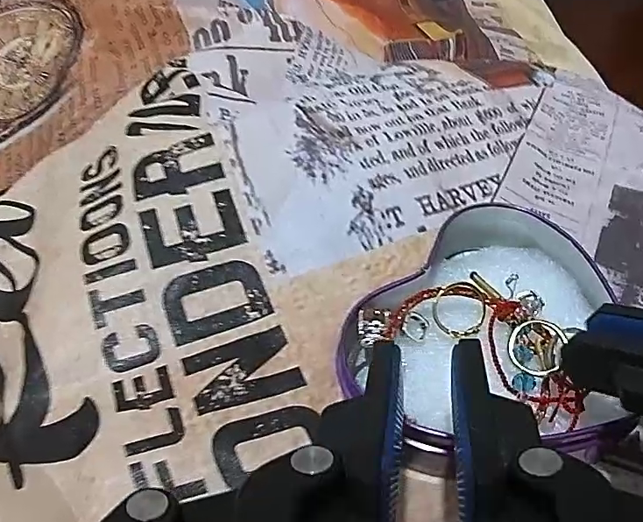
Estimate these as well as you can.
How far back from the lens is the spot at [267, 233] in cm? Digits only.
21.8
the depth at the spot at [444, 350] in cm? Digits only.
16.9
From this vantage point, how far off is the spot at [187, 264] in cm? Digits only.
20.9
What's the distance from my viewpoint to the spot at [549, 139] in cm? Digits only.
25.7
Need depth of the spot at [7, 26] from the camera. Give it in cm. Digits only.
40.1
